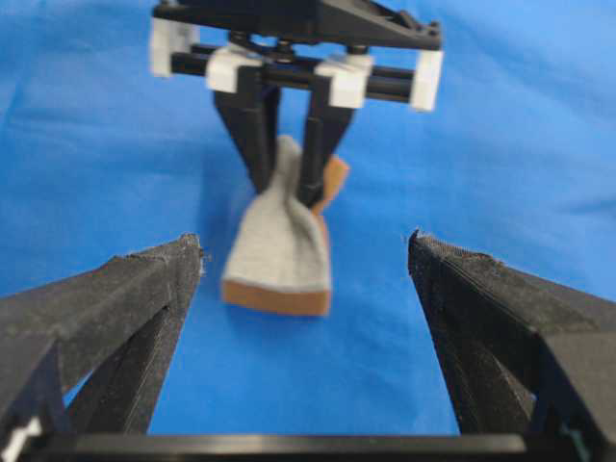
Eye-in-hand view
* **nearest pick (the point at (x=470, y=27), the point at (x=602, y=401)):** point at (x=602, y=401)
* **the point at (x=85, y=413) camera distance (millimeters):** 125
* **depth excess of the point at (x=448, y=165) over the point at (x=540, y=403) (millimeters):** 321
* **true distance the point at (x=470, y=27) to the point at (x=85, y=413) (millimeters):** 449
